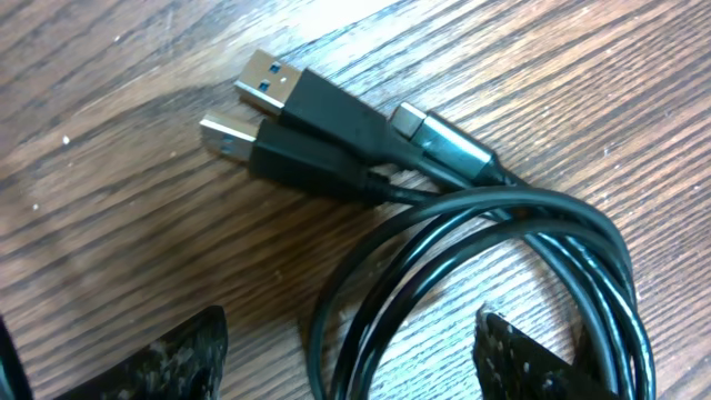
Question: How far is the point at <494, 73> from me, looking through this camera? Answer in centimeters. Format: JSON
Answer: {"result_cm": 10.2}

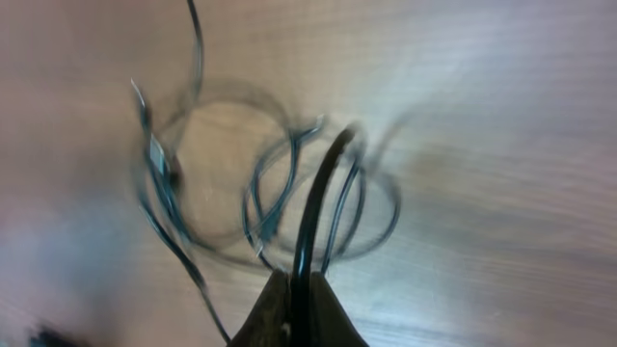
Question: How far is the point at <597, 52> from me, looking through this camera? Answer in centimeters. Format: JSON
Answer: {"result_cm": 21.0}

